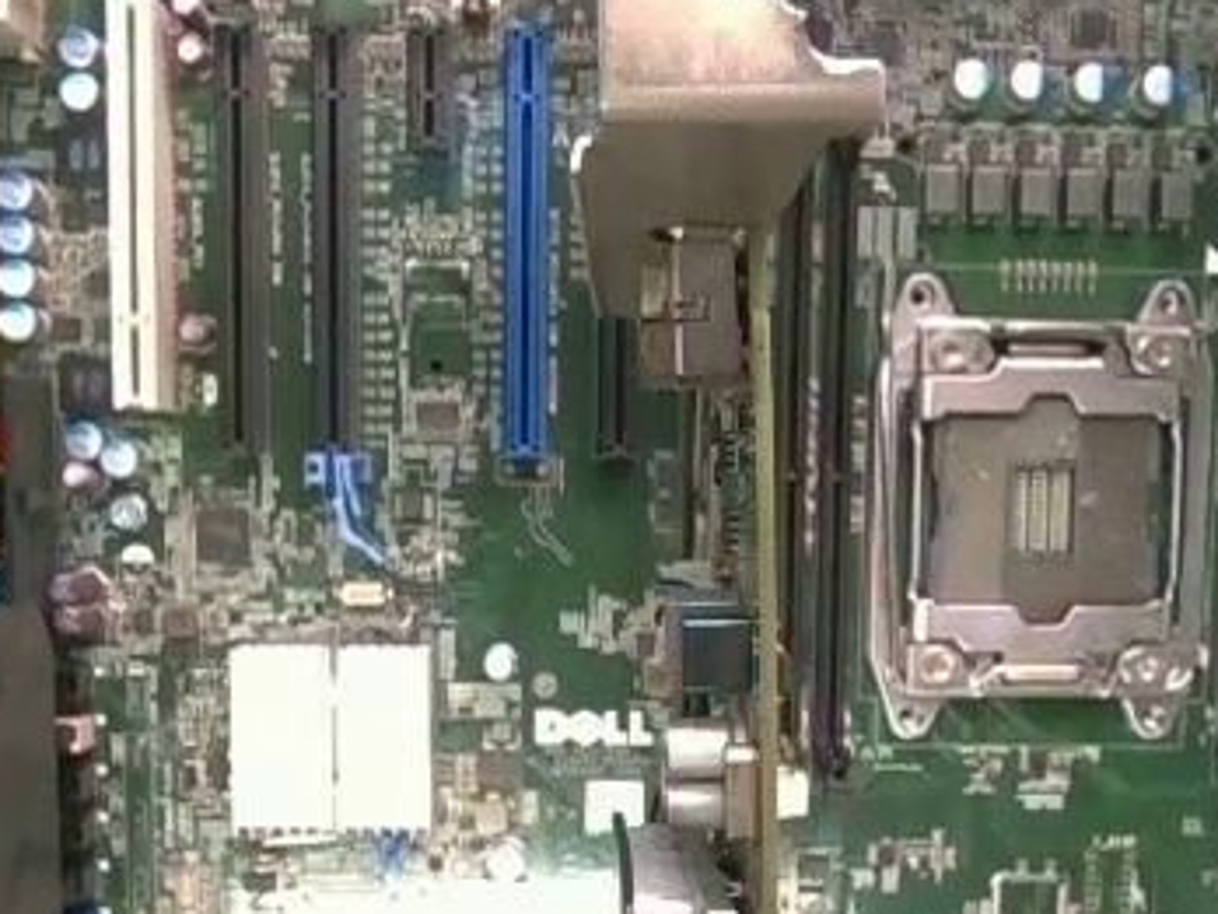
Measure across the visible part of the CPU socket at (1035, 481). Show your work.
Actual span ~ 8.3 cm
Edges: (1032, 693), (1039, 319)
Apparent span = sqrt((1039 - 1032)**2 + (693 - 319)**2) = 374 px
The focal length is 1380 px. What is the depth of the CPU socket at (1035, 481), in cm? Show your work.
Depth = focal length * actual span / apparent span = 1380 * 8.3 / 374 = 30.6 cm
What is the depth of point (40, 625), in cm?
27.8
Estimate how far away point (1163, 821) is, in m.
0.318
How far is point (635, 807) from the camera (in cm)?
31.4
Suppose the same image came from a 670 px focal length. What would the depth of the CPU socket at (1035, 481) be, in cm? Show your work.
Depth = focal length * actual span / apparent span = 670 * 8.3 / 374 = 14.9 cm
